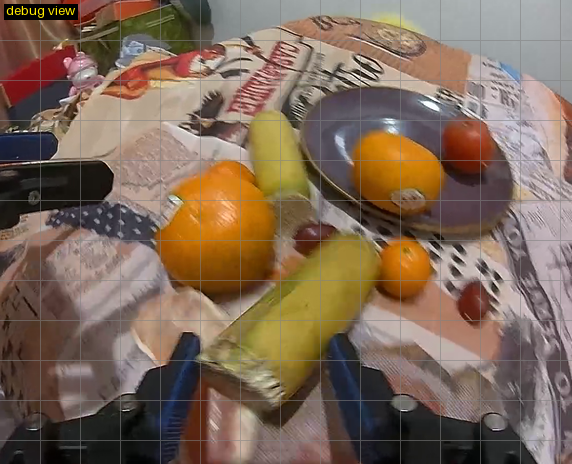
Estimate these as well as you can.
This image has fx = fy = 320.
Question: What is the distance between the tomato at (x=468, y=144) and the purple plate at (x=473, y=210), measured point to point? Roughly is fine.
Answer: It comes to 56 millimetres.

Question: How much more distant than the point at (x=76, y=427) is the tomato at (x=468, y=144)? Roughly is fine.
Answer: By about 162 millimetres.

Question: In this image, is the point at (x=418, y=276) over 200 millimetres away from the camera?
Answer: no

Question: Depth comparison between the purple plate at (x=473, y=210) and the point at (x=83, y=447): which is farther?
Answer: The purple plate at (x=473, y=210) is further.

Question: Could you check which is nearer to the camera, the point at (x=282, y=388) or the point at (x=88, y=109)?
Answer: The point at (x=282, y=388).

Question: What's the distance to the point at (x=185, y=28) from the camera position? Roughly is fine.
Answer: Somewhere near 1333 millimetres.

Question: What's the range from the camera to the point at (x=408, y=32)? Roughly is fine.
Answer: It's 524 millimetres away.

